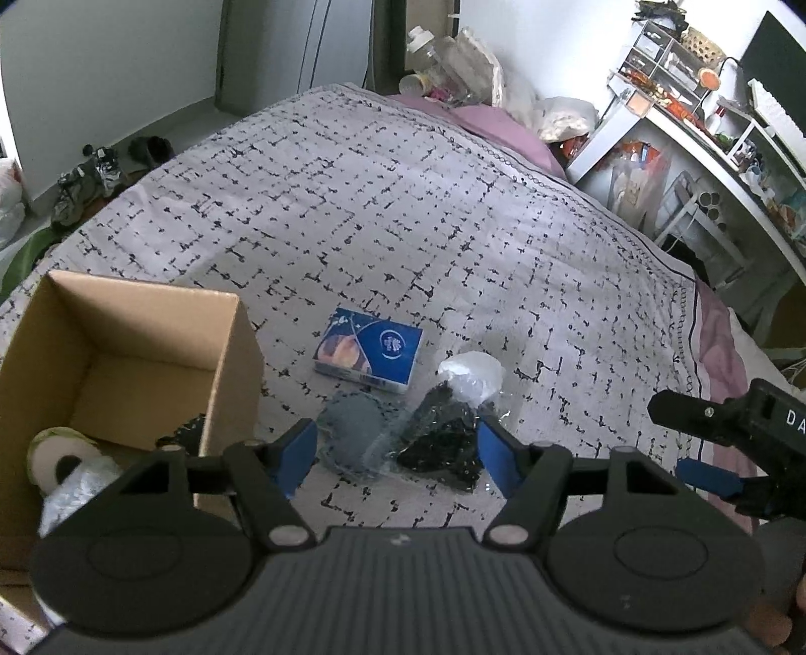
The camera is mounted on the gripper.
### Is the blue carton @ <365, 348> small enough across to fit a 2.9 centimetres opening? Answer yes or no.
no

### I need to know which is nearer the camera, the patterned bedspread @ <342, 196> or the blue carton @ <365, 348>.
the blue carton

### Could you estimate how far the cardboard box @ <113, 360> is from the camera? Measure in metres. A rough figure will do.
Roughly 0.23 metres from the viewpoint.

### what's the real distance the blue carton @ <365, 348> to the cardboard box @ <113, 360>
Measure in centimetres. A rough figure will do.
They're about 20 centimetres apart.

